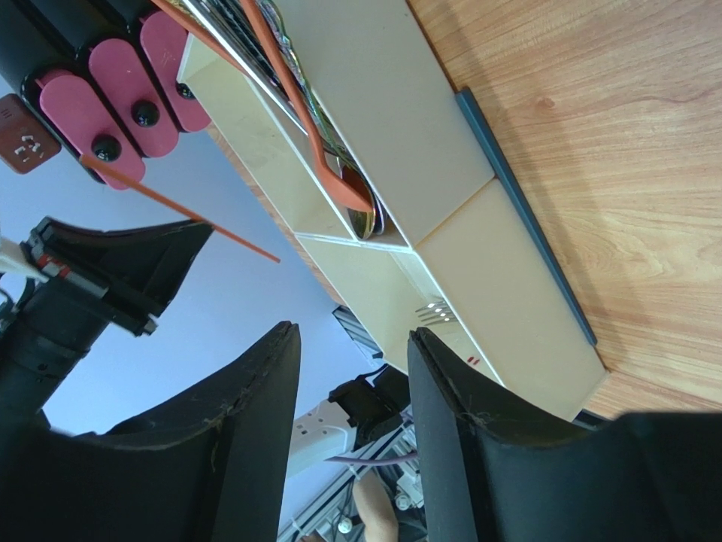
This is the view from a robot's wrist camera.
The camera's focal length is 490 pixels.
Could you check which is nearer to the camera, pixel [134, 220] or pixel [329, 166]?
That would be pixel [329, 166].
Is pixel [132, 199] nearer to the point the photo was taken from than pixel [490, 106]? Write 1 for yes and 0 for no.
0
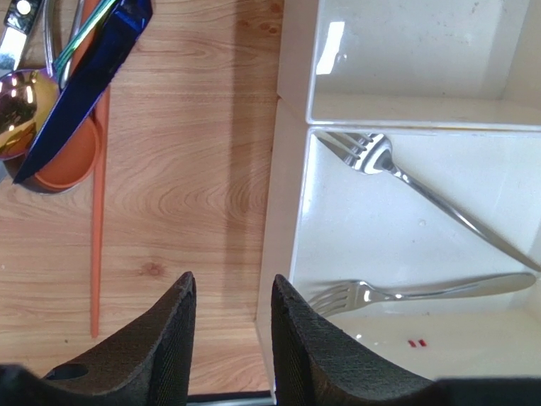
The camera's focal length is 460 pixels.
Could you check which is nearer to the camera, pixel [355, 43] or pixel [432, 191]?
That would be pixel [355, 43].
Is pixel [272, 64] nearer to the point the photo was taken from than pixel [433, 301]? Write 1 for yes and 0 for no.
1
